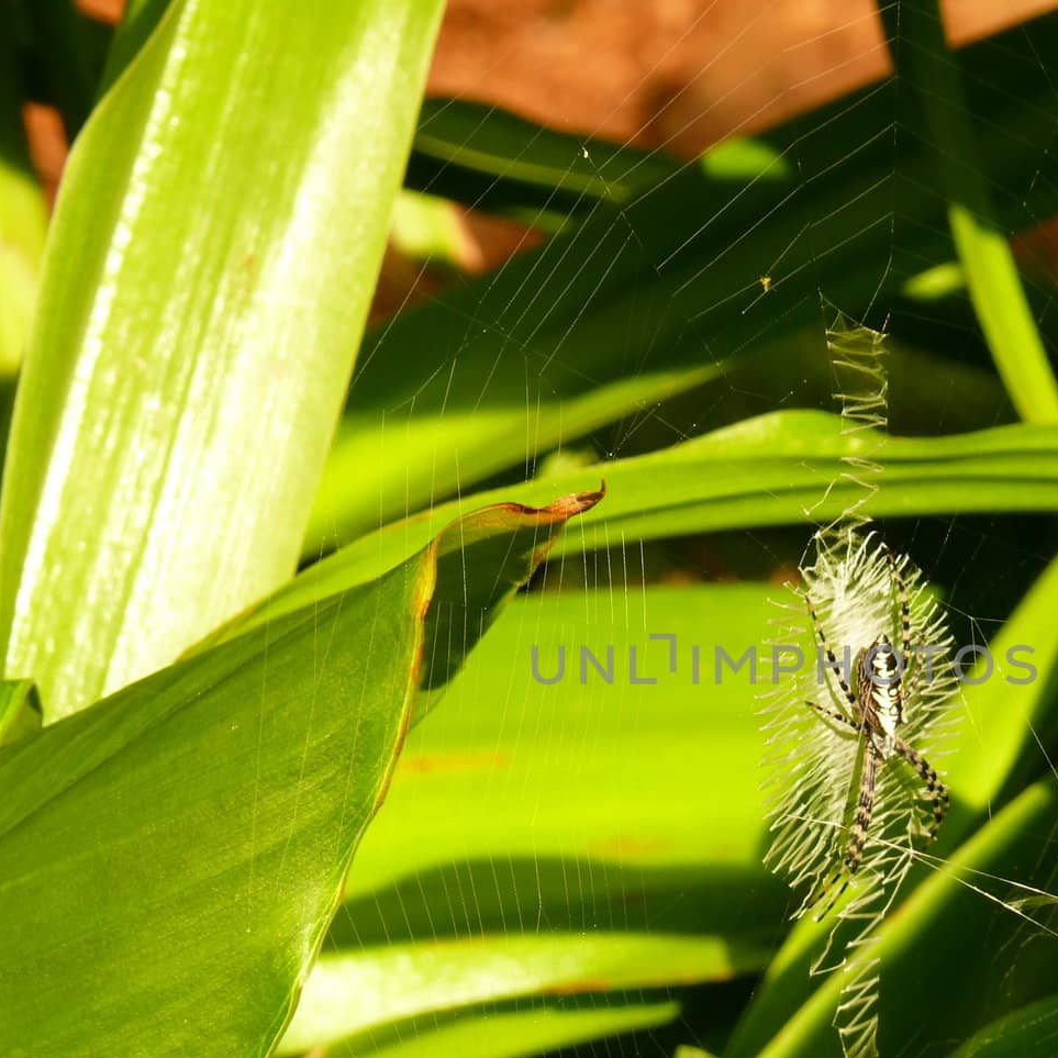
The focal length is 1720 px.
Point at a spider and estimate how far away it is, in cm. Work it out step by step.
Pixel: (876, 725)
Edges: (820, 919), (886, 545)
Apparent span = sqrt((886 - 820)^2 + (919 - 545)^2) = 380 px
Real span: about 4.0 cm
Distance = focal length * real span / apparent span = 1720 * 4.0 / 380 = 18.1 cm
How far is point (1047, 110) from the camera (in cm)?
16.3
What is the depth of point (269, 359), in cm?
14.2
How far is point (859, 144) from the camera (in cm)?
16.5
